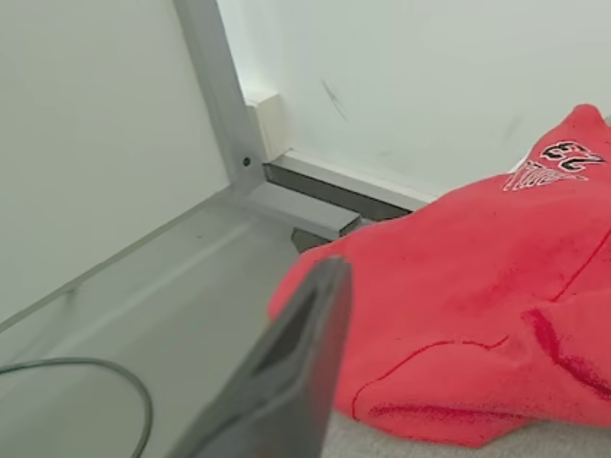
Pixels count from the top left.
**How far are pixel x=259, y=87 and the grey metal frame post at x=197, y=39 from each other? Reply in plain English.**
They're about 14.4 centimetres apart.

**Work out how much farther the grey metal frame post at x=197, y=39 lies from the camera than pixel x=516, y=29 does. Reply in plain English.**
17.4 centimetres farther.

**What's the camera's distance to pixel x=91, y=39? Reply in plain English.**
Maybe 74.6 centimetres.

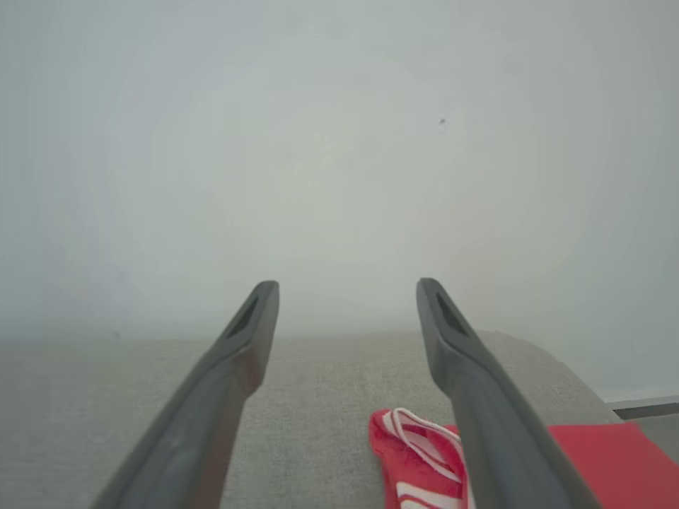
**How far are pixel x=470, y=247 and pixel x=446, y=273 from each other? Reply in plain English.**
They're about 4.7 centimetres apart.

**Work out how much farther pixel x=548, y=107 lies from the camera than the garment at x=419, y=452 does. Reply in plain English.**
21.7 centimetres farther.

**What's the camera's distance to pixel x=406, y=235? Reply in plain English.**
Maybe 45.2 centimetres.

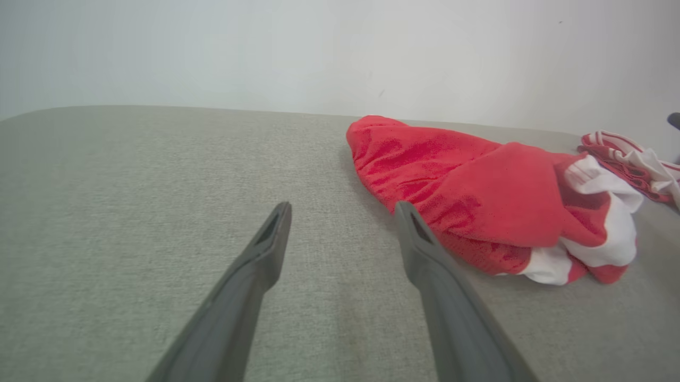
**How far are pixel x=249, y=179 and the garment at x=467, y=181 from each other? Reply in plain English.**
They're about 17.8 centimetres apart.

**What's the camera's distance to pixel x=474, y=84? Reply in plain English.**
Maybe 59.6 centimetres.

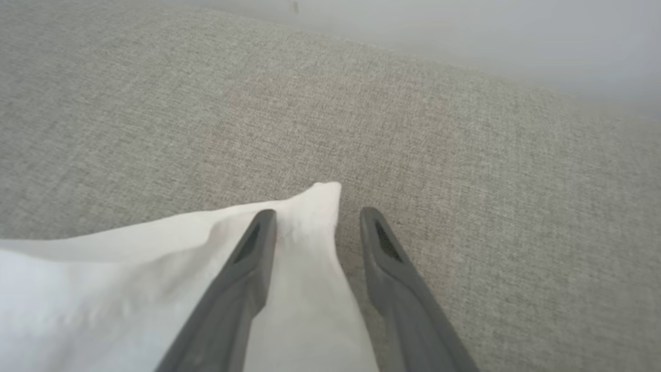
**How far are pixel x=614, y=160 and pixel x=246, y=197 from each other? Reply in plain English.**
They're about 14.4 centimetres apart.

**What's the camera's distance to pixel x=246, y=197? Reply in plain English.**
Maybe 11.6 centimetres.

